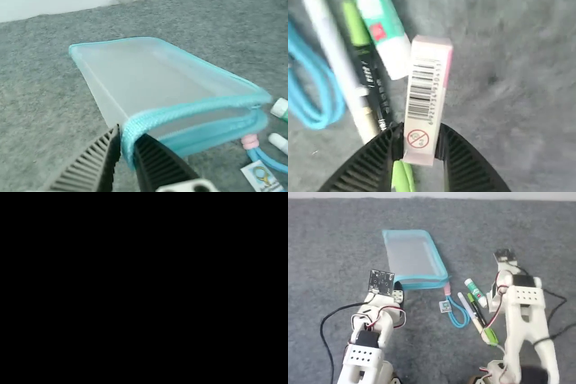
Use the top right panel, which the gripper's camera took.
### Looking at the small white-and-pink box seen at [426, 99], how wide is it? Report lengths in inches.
0.7 inches

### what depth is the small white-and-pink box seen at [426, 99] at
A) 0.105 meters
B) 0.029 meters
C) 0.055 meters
A

